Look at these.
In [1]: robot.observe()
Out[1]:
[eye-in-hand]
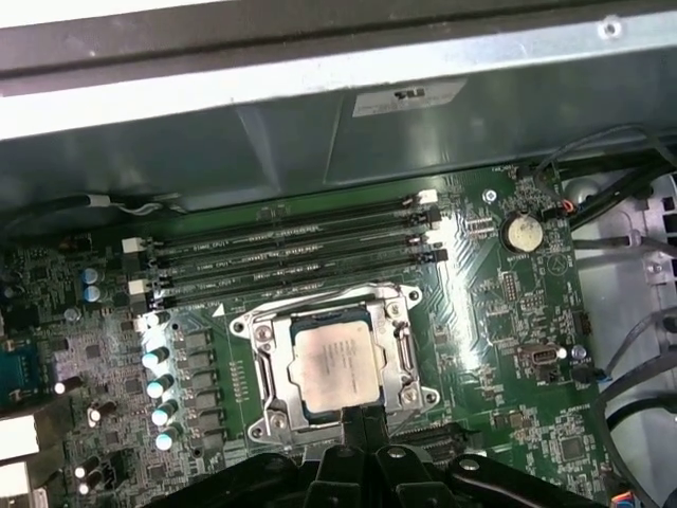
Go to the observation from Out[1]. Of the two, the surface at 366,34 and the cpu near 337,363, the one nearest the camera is the surface at 366,34.
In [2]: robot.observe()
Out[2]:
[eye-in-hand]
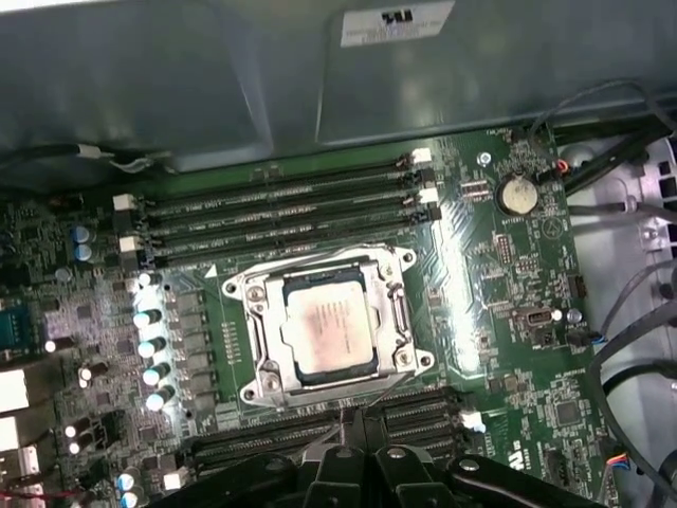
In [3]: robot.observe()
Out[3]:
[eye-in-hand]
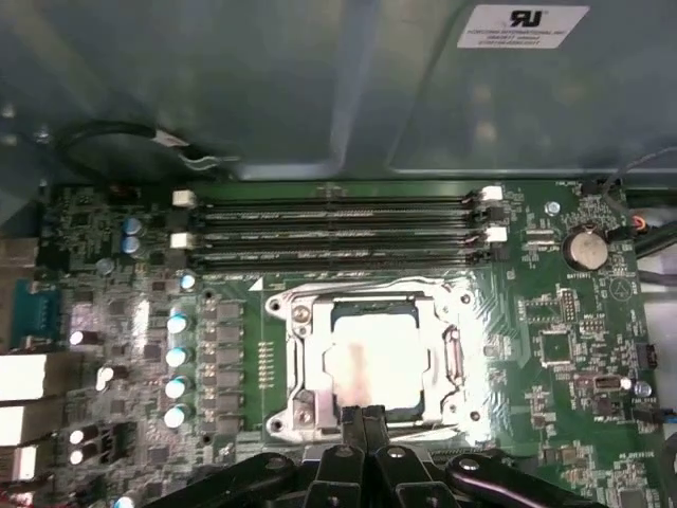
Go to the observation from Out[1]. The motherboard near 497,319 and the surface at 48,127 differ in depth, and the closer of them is the surface at 48,127.
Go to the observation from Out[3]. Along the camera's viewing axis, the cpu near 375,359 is 19.7 cm out.
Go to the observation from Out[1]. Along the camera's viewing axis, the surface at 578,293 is 23.8 cm out.
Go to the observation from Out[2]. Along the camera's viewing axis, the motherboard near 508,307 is 23.2 cm out.
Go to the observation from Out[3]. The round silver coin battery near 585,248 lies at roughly 21.6 cm from the camera.
